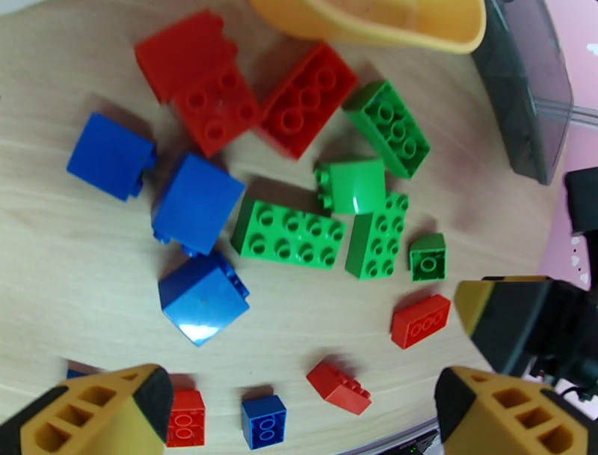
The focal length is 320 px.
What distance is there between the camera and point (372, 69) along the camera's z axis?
193 millimetres

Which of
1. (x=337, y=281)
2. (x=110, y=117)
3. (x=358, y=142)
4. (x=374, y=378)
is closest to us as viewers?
(x=110, y=117)

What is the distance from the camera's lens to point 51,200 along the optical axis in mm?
126

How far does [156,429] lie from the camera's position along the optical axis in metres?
0.075

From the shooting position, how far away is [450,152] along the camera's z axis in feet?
0.828

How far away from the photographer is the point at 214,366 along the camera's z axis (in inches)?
7.99

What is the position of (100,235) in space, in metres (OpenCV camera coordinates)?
(-0.110, 0.001, 0.145)

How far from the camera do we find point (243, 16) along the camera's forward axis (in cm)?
14.4

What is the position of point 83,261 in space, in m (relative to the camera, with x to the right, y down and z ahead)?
(-0.123, 0.015, 0.143)

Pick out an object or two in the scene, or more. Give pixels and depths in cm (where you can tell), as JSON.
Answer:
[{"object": "yellow tray", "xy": [374, 23]}, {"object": "blue lego", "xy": [74, 374]}, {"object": "dark grey organizer", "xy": [523, 90], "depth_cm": 21.0}]

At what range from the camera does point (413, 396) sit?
0.361 meters

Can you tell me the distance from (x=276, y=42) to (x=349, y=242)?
14.5 centimetres

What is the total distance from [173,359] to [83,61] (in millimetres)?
192

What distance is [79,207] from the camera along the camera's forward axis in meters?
0.135

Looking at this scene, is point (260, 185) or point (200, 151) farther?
point (260, 185)

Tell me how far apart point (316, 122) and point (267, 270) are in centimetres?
9.6

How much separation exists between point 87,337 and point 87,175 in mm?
104

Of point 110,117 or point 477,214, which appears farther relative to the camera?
point 477,214
